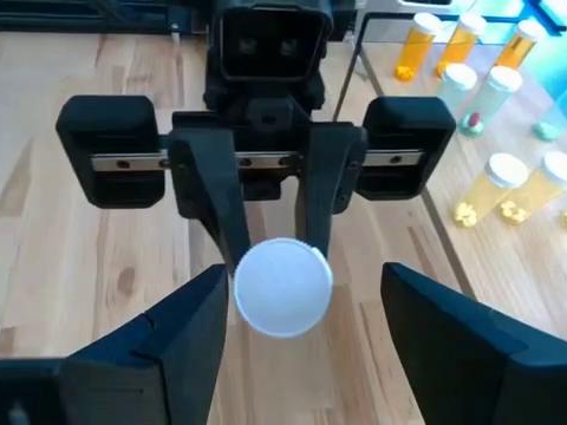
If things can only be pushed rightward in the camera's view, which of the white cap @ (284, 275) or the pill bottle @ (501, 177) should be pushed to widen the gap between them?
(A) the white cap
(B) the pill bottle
B
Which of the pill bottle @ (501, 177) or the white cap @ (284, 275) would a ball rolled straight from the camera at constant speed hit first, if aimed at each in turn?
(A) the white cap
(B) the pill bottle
A
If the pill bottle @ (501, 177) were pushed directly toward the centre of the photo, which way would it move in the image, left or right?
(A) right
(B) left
B
